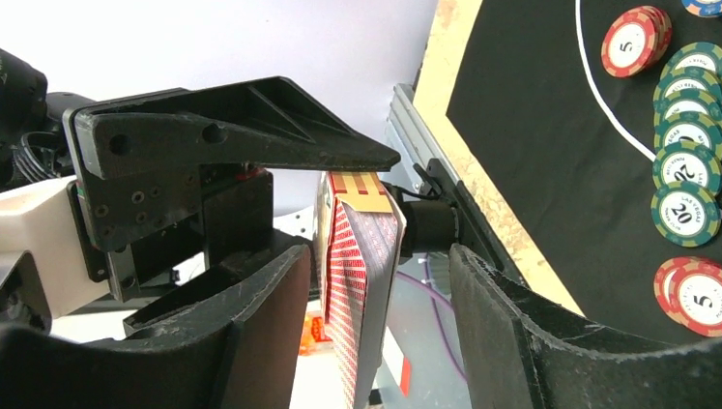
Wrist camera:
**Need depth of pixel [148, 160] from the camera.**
It's 16.0 centimeters away.

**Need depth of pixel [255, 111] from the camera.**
It's 20.5 centimeters away.

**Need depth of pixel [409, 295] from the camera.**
It's 65.8 centimeters away.

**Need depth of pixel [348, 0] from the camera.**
It's 58.9 centimeters away.

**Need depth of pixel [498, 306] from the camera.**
It's 8.9 centimeters away.

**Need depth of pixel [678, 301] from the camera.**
It's 23.1 centimeters away.

